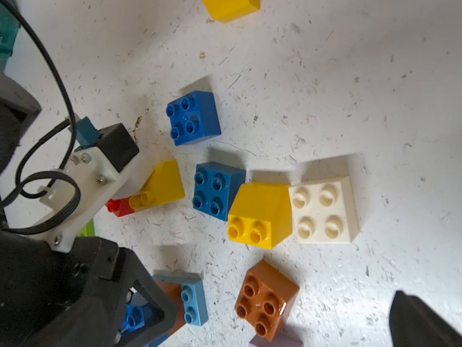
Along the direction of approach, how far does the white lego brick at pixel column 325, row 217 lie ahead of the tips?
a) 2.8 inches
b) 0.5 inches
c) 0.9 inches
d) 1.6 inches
a
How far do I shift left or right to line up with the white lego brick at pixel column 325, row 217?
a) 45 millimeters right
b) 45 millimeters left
a
